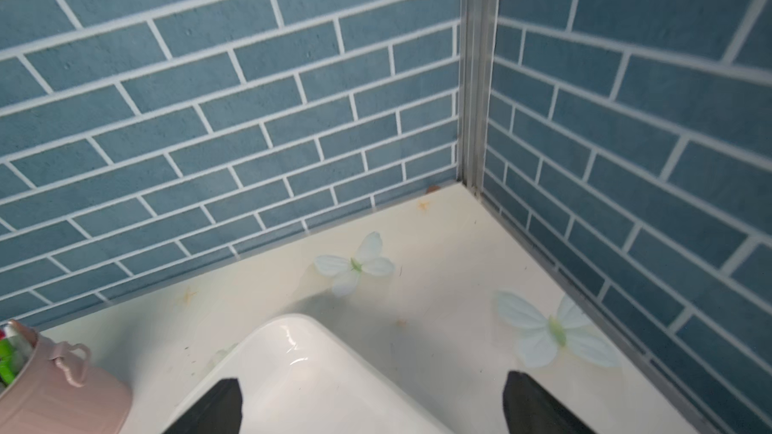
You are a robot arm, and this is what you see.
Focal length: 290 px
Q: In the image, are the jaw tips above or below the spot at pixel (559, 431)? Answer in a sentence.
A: The jaw tips appear above the spot at pixel (559, 431) in the image.
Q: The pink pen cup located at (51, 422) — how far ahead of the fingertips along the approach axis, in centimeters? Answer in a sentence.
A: The along-axis distance from the fingertips to the pink pen cup located at (51, 422) works out to 9.1 centimeters.
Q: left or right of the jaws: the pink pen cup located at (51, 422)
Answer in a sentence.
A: The pink pen cup located at (51, 422) is positioned to the gripper's left.
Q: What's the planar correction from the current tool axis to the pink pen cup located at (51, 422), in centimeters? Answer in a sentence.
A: It's 28.2 centimeters left and 17.5 centimeters down in the gripper's frame.
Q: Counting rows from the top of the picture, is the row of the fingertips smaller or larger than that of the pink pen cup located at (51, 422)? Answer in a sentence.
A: The row number is smaller for the fingertips.
